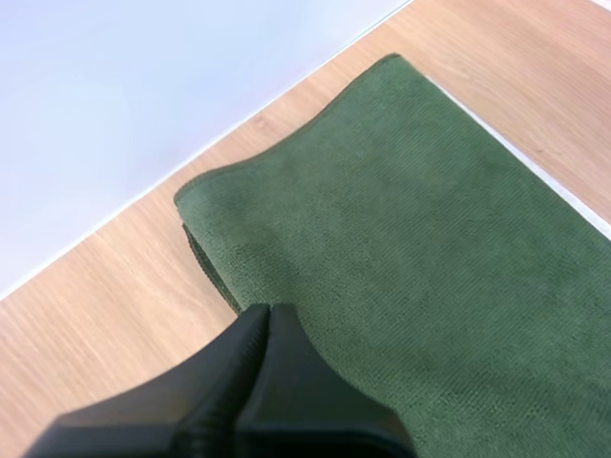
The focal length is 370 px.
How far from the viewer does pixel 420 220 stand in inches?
8.69

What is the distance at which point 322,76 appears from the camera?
0.270m

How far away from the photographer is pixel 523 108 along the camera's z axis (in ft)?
0.856

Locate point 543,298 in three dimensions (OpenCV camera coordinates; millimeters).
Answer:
(131, 40, 208)

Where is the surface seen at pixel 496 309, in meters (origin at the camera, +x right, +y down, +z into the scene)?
(0.103, 0.046, 0.206)

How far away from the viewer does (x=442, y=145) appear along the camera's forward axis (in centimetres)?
23.4

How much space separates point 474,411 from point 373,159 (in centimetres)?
15.2

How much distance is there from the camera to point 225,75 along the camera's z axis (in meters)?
0.213

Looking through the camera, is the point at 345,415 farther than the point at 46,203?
No

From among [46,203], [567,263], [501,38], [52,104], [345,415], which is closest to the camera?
[345,415]

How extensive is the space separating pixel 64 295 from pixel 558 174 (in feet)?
1.055

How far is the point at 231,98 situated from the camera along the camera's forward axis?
0.764ft

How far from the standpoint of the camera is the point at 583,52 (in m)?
0.276

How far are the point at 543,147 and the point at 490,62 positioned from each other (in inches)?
3.01

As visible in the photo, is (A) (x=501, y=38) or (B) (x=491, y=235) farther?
(A) (x=501, y=38)

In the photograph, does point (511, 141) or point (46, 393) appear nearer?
point (46, 393)

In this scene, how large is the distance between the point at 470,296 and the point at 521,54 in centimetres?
19.4

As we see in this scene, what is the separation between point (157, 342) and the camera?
0.211 m

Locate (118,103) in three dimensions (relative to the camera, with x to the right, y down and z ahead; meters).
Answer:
(-0.092, -0.059, 0.175)

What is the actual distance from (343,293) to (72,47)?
0.166 m

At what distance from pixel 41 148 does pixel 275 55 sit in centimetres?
13.9

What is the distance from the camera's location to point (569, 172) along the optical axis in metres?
0.245

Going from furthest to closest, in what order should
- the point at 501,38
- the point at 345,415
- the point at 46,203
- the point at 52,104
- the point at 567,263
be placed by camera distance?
the point at 501,38
the point at 567,263
the point at 46,203
the point at 52,104
the point at 345,415
